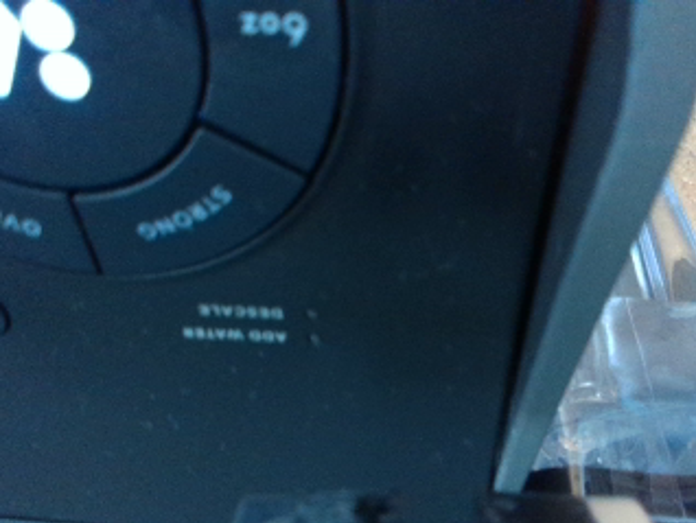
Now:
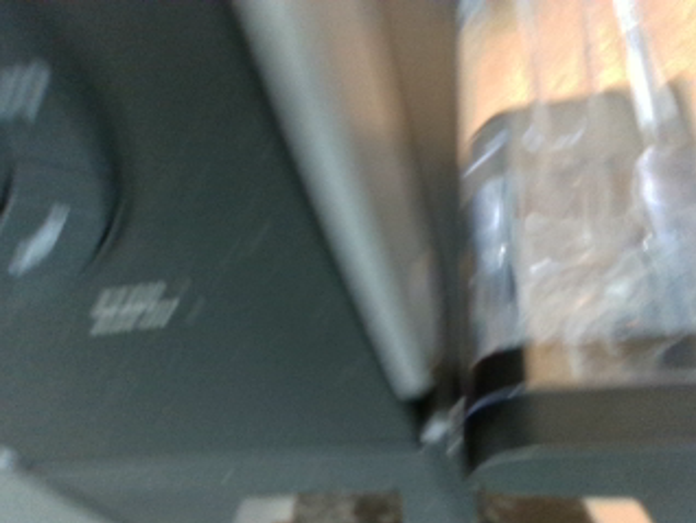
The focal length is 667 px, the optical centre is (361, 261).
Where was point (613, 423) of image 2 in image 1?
out of view
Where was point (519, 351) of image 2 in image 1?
[565, 478]
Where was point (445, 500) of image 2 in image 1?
out of view
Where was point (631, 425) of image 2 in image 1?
out of view
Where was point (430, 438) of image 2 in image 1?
out of view
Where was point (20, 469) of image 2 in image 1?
out of view
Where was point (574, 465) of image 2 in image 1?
out of view
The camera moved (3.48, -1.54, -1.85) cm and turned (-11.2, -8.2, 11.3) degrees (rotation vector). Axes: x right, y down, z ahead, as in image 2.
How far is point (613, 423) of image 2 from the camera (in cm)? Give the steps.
Same point in image 1: out of view, so can't triangulate
Estimated depth ~ 15.4 cm
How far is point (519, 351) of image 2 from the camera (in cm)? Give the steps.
Same point in image 1: (565, 478)
Lens distortion: small
With the camera's turn undone = (565, 478) rotated by (11.2, 8.2, -11.3) degrees = (692, 296)
Shift in x = 692 - 519 = 173 px
Pixels from centre = 692 - 361 = 331 px
Depth = (focal length * move right - pixels from centre * move ahead) / shift = (667 * 3.48 - 331 * (-1.85)) / 173 = (2321.16 - (-612.35)) / 173 = 2933.51 / 173 = 17.0 cm
